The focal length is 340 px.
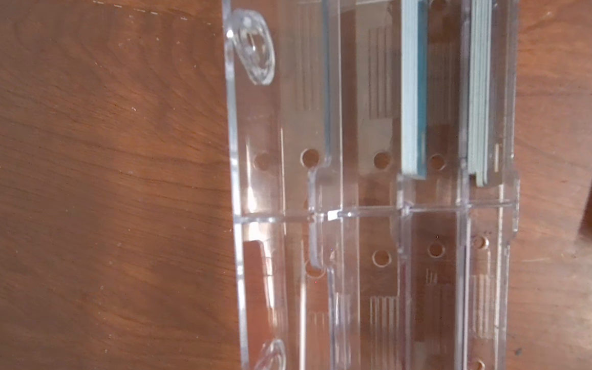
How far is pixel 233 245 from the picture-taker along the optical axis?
7.87 inches

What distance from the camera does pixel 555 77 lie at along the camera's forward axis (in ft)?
0.55

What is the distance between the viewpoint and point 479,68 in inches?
4.98

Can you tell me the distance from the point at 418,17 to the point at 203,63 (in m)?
0.13

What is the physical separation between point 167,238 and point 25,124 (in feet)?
0.39

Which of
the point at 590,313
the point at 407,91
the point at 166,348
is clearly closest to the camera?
the point at 407,91

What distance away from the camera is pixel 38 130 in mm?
231

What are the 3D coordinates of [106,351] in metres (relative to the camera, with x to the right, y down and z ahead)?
(-0.127, 0.105, 0.218)

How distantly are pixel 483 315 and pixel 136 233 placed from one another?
205 mm

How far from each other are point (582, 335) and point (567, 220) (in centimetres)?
5.5

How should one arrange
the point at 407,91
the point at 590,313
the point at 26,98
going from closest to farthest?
the point at 407,91
the point at 590,313
the point at 26,98

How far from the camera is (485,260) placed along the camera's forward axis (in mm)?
170

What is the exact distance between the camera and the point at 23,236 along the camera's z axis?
23.3 centimetres

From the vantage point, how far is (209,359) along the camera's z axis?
202 millimetres

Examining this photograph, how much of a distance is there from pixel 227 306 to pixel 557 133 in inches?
7.59

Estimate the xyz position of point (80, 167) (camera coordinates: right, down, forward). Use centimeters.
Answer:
(-13.7, -0.9, 22.4)

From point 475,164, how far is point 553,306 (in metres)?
0.10

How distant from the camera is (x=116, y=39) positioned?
21.9 centimetres

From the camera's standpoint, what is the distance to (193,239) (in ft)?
0.68

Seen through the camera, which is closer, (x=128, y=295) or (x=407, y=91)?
(x=407, y=91)

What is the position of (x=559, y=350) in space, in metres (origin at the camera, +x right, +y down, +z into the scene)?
(0.135, 0.079, 0.162)

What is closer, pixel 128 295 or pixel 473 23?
pixel 473 23

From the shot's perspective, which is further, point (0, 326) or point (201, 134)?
point (0, 326)
